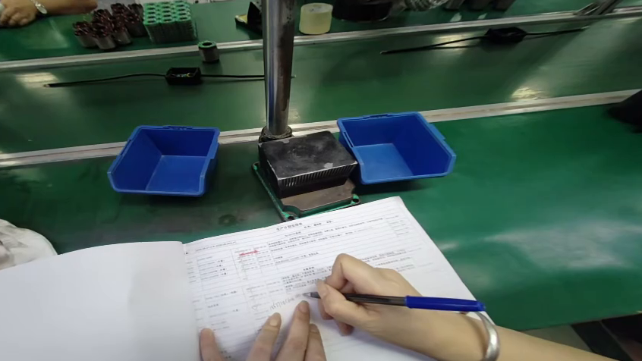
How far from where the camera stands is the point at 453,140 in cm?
45.6

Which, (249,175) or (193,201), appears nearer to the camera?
(193,201)

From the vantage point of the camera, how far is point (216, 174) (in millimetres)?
344

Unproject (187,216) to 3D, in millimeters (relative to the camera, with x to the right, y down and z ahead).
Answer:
(-178, 62, 282)

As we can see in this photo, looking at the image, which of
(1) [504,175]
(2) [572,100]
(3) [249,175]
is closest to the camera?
(3) [249,175]

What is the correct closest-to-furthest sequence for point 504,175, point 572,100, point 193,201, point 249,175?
1. point 193,201
2. point 249,175
3. point 504,175
4. point 572,100

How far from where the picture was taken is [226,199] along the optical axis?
0.31 m

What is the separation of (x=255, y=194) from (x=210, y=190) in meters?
0.07

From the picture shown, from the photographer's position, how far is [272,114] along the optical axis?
0.33 meters

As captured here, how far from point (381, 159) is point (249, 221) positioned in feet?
0.79

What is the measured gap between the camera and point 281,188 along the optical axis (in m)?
0.27

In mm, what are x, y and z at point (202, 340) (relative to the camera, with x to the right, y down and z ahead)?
(-109, 199, 177)

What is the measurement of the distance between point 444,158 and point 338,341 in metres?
0.31

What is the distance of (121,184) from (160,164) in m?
0.09

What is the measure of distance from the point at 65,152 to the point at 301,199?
41.0 centimetres

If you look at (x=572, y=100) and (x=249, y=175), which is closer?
(x=249, y=175)

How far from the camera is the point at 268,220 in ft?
0.98

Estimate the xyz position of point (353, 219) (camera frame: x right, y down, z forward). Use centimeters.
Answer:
(3.8, 6.4, 30.2)

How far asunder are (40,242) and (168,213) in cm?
15.8

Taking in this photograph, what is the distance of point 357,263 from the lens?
0.668 feet

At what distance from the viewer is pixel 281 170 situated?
25.5cm

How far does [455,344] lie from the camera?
187 millimetres
